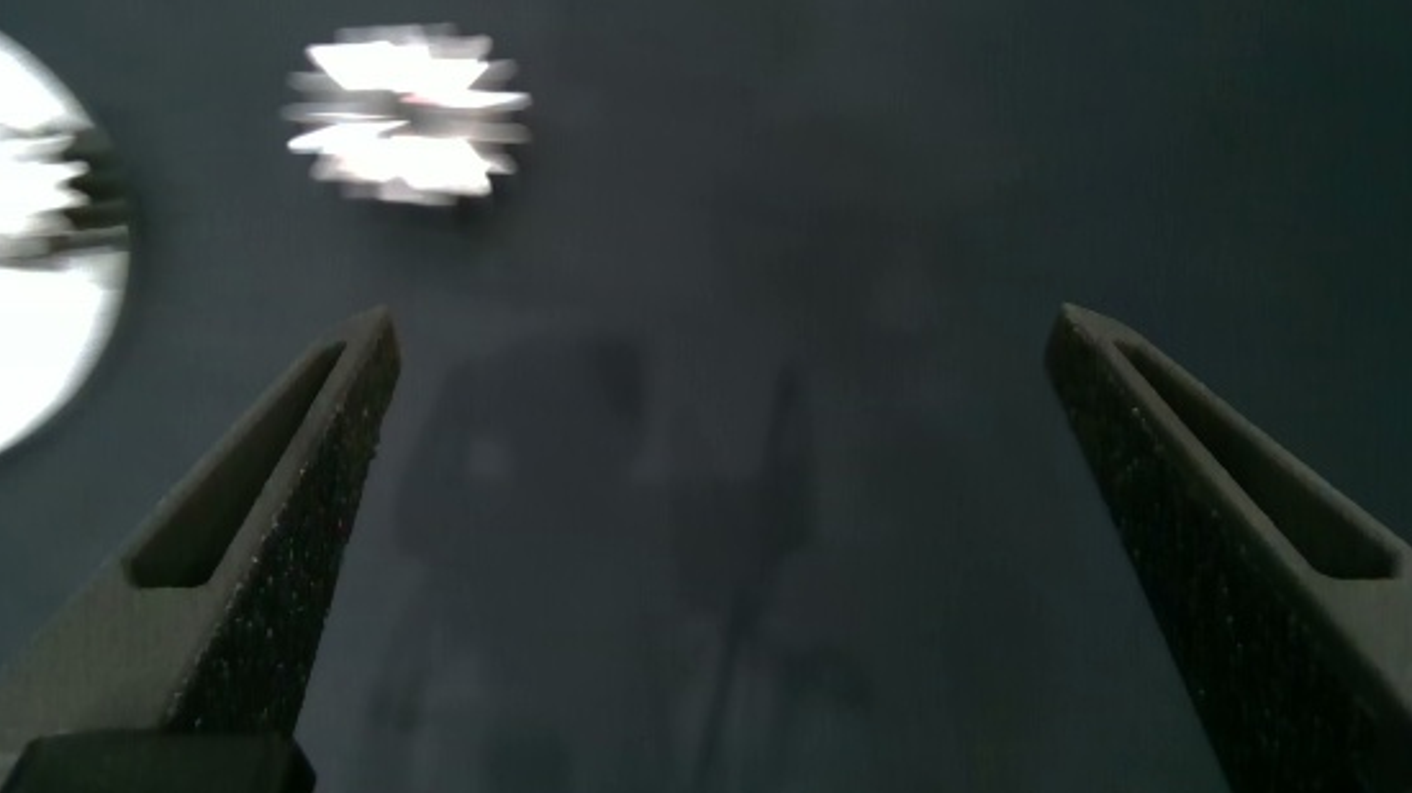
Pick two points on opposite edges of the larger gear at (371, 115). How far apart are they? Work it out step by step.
Physical size ≈ 6.7 cm
Endpoints: (286, 115), (514, 115)
Size in the image = 514 − 286 = 228 px
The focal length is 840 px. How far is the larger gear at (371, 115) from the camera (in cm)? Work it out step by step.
Depth = focal length × physical size / size in the image = 840 × 6.7 / 228 = 24.7 cm
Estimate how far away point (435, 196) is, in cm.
23.9
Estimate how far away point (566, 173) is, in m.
0.257
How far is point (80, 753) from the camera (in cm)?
6.1
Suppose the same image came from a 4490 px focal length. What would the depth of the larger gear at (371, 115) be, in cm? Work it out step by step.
Depth = focal length × physical size / size in the image = 4490 × 6.7 / 228 = 131.9 cm
